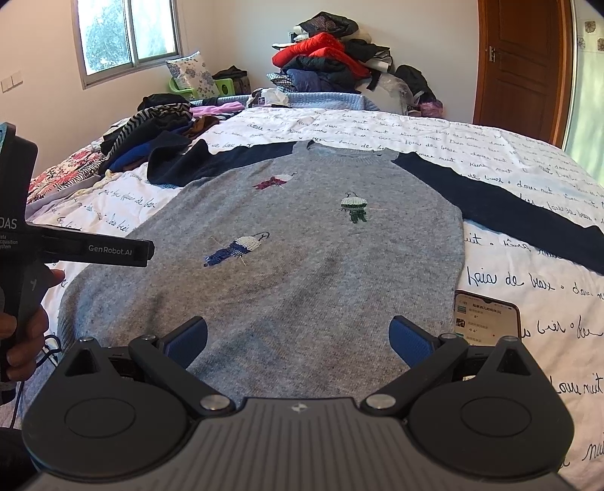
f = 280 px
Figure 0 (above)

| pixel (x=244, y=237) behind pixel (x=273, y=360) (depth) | 13.0 centimetres. |
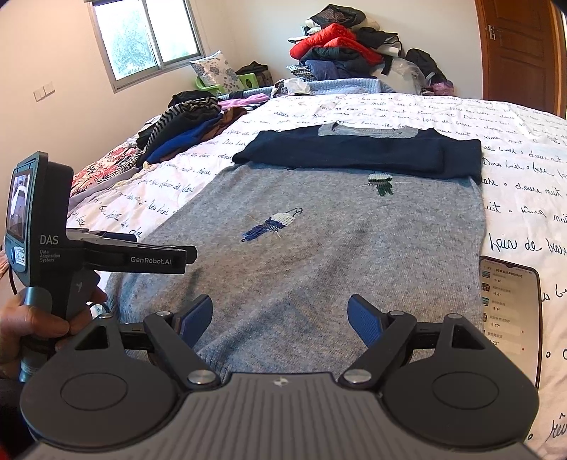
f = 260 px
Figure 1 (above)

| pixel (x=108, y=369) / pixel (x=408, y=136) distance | 52.5 centimetres. |
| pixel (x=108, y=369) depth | 5.1 centimetres. |
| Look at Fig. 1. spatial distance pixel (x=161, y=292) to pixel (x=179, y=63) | 267.6 centimetres. |
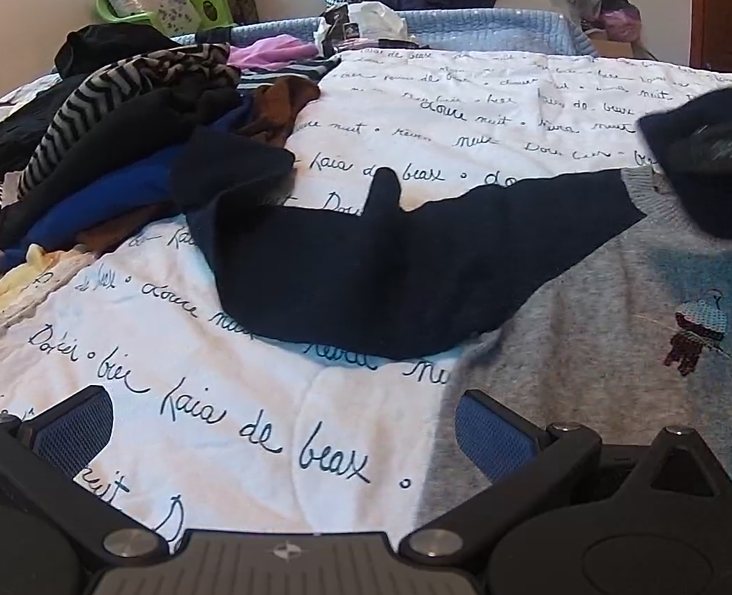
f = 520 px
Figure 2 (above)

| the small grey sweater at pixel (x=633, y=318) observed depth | 27.2 centimetres. |
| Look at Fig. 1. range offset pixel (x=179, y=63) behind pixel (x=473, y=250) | 186.1 centimetres. |
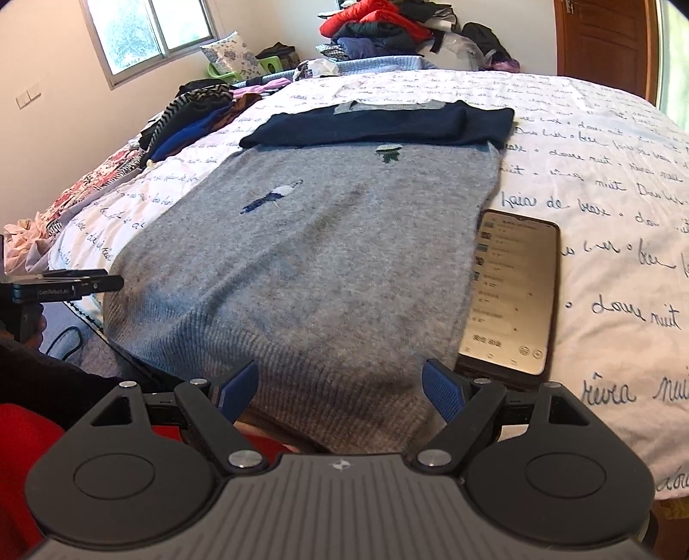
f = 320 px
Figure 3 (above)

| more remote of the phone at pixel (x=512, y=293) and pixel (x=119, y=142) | Pixel (x=119, y=142). |
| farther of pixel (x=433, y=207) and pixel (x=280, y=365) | Pixel (x=433, y=207). |
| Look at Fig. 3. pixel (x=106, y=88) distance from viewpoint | 143.4 centimetres. |
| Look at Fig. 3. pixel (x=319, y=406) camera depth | 20.4 centimetres. |
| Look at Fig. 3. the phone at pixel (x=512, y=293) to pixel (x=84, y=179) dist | 159.3 centimetres. |
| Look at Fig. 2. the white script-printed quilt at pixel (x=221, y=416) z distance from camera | 25.4 centimetres. |
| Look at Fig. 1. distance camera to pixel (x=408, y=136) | 43.2 centimetres. |
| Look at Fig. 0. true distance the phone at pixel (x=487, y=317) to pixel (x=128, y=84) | 264.0 centimetres. |
